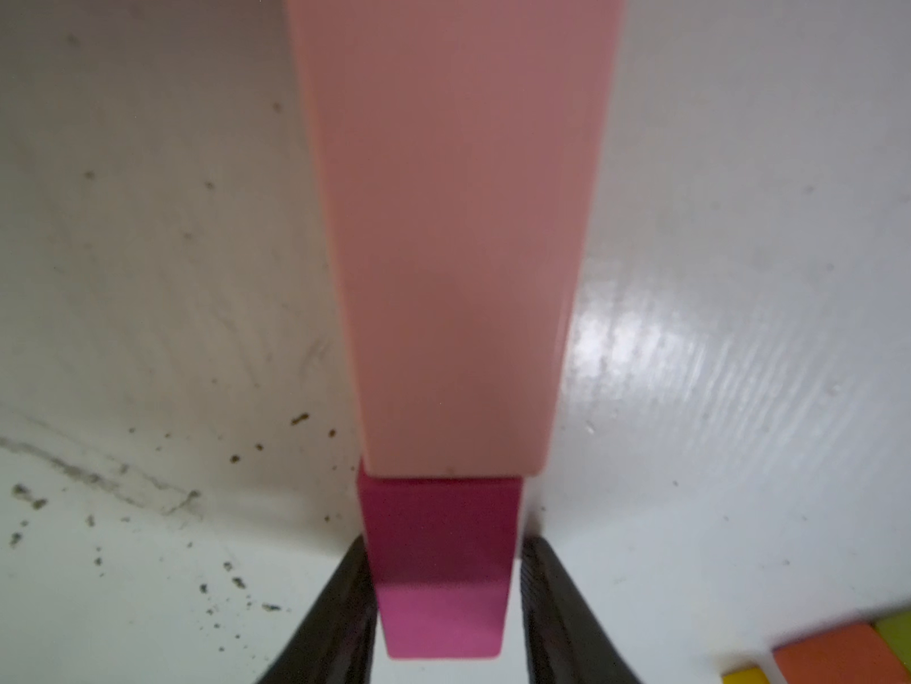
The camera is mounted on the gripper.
> How far apart are the fingertips and the pink block at (440, 528)?
0.032 m.
> How far apart are the fingertips and the orange block at (847, 656)?
0.130 m.
